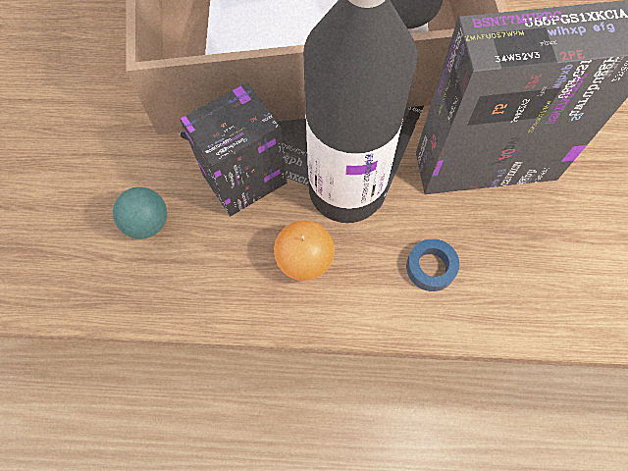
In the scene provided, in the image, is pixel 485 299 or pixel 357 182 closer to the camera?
pixel 357 182

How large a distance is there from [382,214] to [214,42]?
295 millimetres

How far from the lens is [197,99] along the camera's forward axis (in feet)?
2.053

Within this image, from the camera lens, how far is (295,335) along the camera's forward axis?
588 millimetres

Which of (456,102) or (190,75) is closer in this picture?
(456,102)

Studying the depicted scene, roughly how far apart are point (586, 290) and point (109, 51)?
0.642 metres

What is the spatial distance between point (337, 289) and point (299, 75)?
0.235 m

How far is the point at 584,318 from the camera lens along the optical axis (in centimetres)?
59.2

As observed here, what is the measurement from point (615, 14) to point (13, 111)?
2.169 ft

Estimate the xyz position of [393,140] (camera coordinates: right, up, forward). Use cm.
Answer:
(7.2, 8.5, 50.4)

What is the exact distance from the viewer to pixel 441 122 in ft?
1.790

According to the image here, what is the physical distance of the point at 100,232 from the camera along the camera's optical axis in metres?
0.634

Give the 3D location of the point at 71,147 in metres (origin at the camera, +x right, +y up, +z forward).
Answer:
(-0.291, 0.105, 0.675)

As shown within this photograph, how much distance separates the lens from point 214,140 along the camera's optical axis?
1.762 feet

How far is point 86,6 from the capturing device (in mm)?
755

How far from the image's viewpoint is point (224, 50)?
2.278ft

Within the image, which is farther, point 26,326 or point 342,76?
point 26,326
